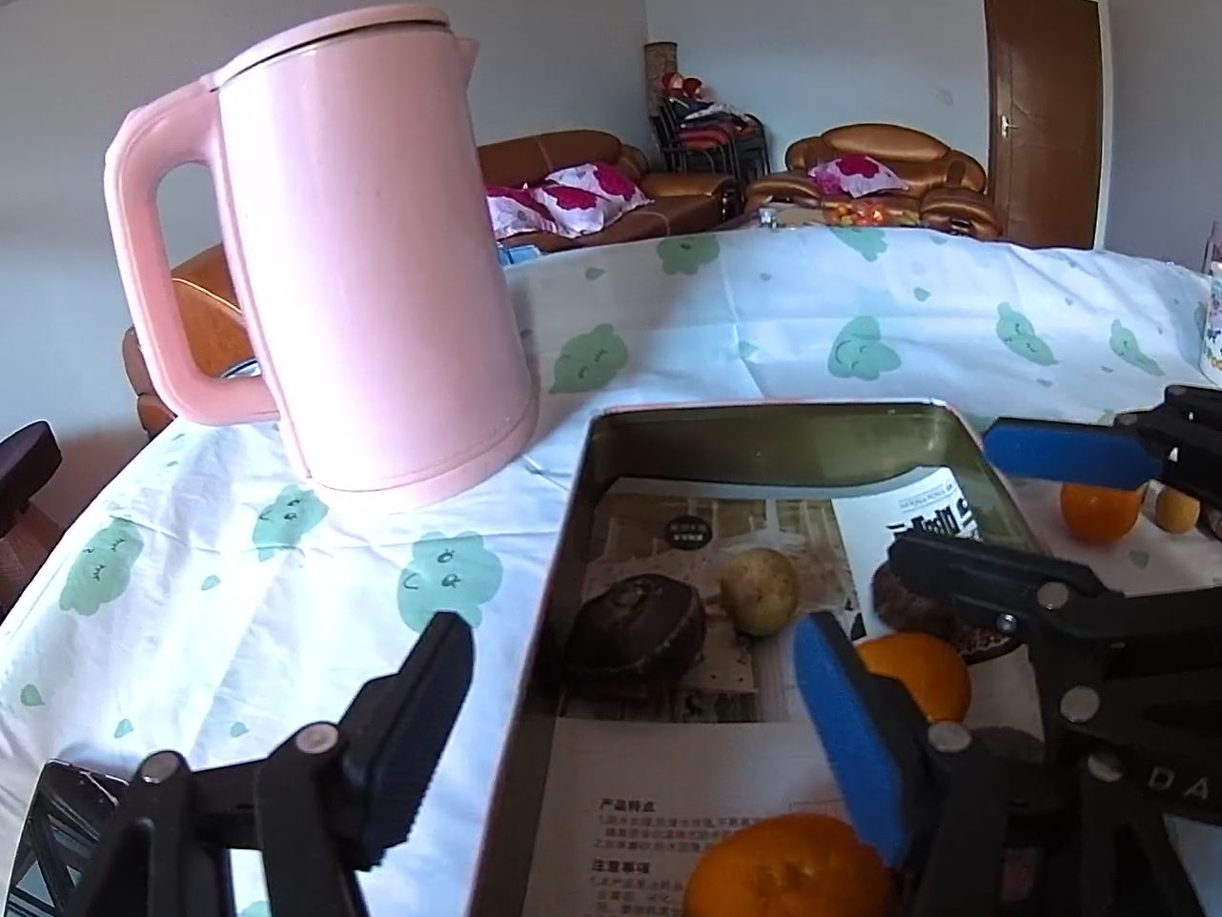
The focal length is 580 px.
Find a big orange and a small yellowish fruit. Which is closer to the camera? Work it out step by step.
Big orange: pixel (787, 903), depth ≈ 8.6 cm
Small yellowish fruit: pixel (759, 593), depth ≈ 17.5 cm
Depths: 8.6 < 17.5
Answer: big orange
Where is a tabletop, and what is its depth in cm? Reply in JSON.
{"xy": [744, 316], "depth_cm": 36.5}
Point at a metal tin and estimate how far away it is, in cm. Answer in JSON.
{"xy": [773, 431], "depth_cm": 22.9}
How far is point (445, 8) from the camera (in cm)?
220.8
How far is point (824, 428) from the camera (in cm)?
22.5
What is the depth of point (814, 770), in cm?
14.3
